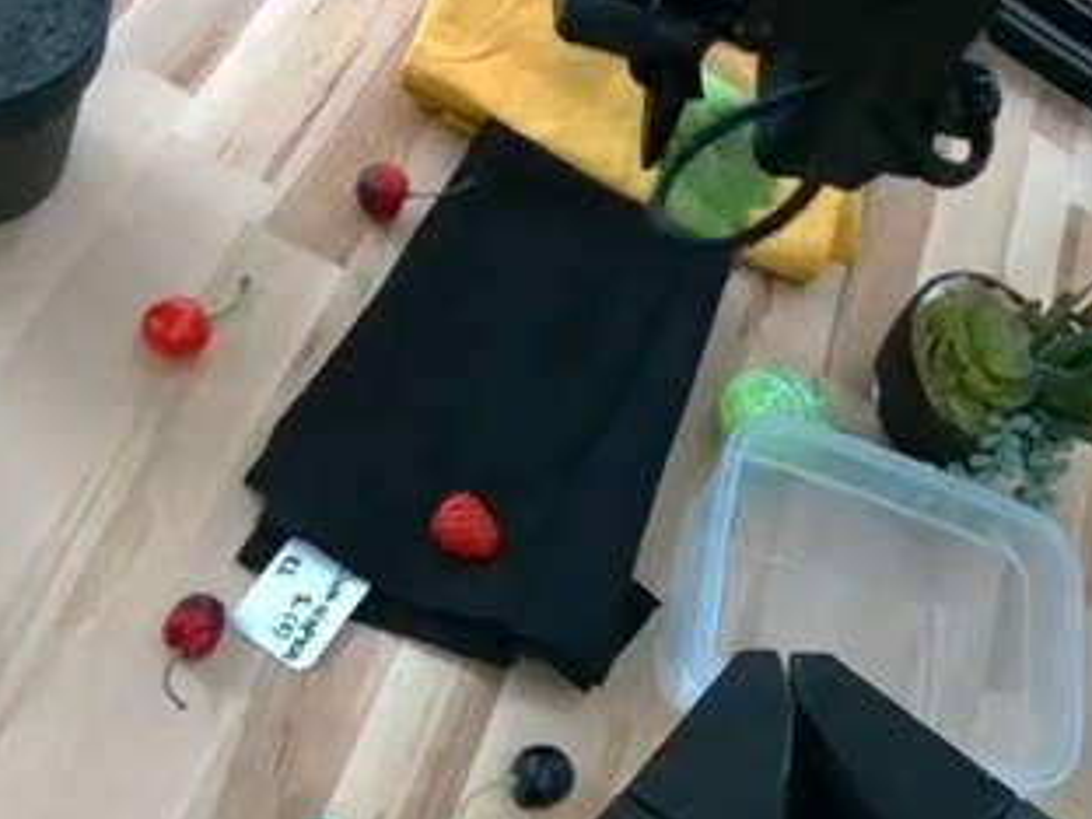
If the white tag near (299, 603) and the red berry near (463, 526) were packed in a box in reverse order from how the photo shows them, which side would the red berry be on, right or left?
left
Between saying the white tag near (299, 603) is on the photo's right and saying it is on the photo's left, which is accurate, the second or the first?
the second
